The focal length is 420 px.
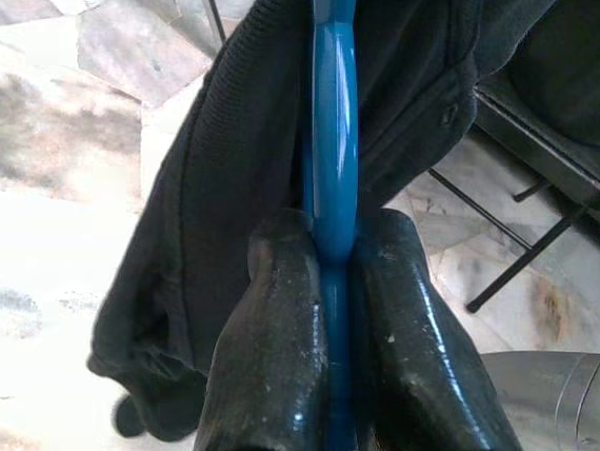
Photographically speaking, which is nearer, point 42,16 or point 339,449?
point 339,449

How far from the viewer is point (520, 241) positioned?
0.851 m

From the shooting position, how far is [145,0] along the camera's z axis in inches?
41.55

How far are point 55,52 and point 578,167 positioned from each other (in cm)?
102.7

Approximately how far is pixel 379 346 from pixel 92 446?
0.697 meters

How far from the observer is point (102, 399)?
63.4 cm

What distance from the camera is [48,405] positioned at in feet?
1.967

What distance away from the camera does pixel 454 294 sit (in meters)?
0.932

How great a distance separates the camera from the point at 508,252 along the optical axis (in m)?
1.055

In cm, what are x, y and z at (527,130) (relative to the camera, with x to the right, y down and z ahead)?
(34.9, -14.6, 63.9)

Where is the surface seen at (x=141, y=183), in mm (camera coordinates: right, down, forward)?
(-308, -81, 807)

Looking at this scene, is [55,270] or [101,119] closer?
[55,270]

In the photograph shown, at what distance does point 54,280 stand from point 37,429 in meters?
0.218

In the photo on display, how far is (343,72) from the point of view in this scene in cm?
7.8

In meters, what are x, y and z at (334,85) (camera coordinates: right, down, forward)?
(0.006, -0.026, 0.078)

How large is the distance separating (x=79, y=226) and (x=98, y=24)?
0.534 m

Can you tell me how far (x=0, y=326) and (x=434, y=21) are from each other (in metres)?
0.730

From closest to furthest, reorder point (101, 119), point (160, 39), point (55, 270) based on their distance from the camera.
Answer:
point (55, 270) < point (101, 119) < point (160, 39)

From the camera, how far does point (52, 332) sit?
2.099ft

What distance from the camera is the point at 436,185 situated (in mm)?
1078

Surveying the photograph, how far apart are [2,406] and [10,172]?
39.0 cm

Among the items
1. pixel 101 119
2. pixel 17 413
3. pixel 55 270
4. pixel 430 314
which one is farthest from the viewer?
pixel 101 119

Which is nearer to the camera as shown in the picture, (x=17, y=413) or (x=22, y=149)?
(x=17, y=413)
